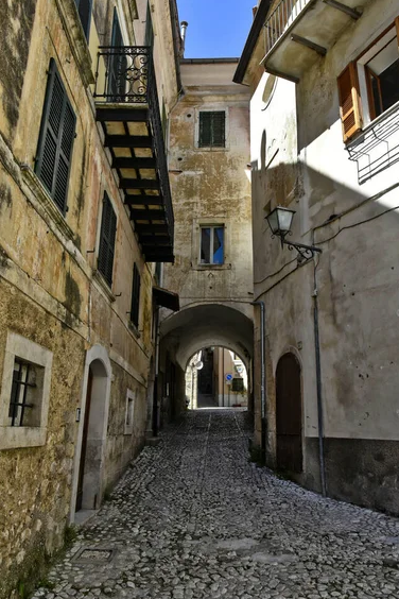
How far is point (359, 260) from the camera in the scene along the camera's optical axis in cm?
749

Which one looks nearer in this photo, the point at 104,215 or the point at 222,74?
the point at 104,215

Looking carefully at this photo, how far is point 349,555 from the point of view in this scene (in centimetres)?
496

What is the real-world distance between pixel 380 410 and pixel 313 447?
1.77 metres

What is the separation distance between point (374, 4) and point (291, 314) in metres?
5.54

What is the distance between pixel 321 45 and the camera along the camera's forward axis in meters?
9.12

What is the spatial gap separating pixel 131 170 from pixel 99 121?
1.59 metres

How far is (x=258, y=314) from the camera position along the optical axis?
12043mm

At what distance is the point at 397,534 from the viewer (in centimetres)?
559

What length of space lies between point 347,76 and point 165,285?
9166 millimetres

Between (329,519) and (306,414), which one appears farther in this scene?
(306,414)

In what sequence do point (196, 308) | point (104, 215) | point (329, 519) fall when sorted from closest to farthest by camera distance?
point (329, 519) < point (104, 215) < point (196, 308)

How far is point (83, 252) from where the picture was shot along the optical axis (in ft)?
20.3

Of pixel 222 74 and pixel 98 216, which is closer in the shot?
pixel 98 216

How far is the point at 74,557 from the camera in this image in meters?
5.03

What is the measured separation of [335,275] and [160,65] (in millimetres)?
8985

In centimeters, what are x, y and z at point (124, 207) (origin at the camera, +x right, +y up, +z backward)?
(-143, 176, -928)

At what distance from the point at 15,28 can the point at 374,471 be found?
6.61 m

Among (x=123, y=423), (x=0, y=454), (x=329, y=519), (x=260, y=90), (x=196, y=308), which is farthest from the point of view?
(x=196, y=308)

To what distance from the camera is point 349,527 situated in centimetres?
598

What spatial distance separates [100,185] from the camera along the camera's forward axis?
7179 millimetres

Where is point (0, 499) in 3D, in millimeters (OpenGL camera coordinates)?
(-1497, -1505, -3663)

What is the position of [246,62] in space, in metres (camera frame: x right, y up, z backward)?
(1.32, 6.65, -13.54)
